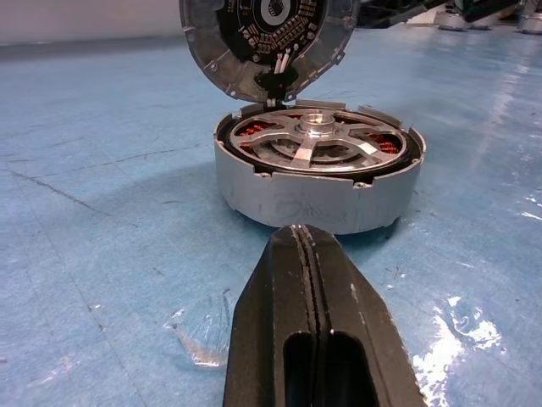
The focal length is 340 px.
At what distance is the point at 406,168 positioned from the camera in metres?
0.128

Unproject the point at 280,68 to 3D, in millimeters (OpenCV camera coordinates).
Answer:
(5, -71, 172)

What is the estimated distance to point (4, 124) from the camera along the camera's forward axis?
9.47 inches

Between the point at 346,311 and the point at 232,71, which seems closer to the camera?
the point at 346,311

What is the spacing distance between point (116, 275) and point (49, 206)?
6.5 centimetres

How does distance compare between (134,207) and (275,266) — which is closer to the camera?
(275,266)

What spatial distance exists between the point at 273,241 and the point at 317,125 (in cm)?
8.2

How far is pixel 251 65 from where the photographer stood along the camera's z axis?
0.557 feet

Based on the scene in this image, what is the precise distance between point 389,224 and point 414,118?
16.5cm

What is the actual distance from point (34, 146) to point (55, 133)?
0.021m

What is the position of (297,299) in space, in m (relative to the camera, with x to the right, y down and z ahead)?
(0.005, 0.019, 0.066)

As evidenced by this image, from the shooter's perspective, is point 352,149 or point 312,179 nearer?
point 312,179

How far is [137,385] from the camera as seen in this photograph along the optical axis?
0.090m

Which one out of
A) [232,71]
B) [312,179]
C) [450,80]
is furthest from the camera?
[450,80]

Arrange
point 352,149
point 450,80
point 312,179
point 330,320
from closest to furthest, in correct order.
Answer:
1. point 330,320
2. point 312,179
3. point 352,149
4. point 450,80

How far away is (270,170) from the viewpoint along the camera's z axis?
129 millimetres

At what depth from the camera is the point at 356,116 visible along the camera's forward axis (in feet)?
0.564

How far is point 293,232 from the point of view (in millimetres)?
94

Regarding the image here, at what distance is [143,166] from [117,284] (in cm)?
9.2

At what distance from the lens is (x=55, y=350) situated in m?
0.098

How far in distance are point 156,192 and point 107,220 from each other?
2.9 centimetres

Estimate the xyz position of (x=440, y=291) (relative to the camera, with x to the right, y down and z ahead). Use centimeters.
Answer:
(6.4, 3.3, 12.4)

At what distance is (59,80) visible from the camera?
1.125 feet
